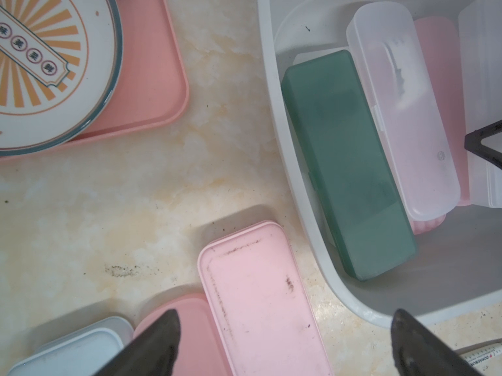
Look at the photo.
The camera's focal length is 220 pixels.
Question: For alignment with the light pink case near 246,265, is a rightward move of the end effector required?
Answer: no

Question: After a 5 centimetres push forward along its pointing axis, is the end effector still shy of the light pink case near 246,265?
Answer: yes

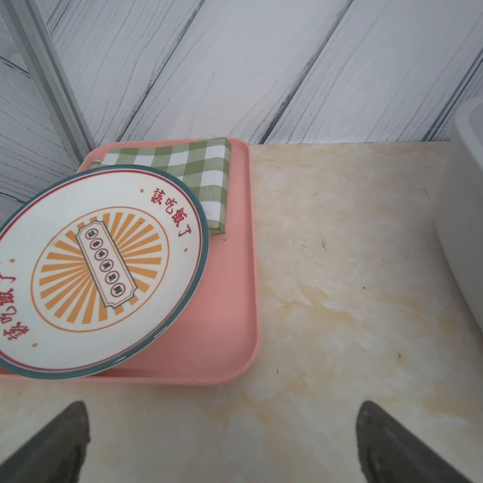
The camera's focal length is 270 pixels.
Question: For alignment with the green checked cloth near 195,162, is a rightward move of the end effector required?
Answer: no

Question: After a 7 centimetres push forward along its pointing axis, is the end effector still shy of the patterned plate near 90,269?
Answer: yes

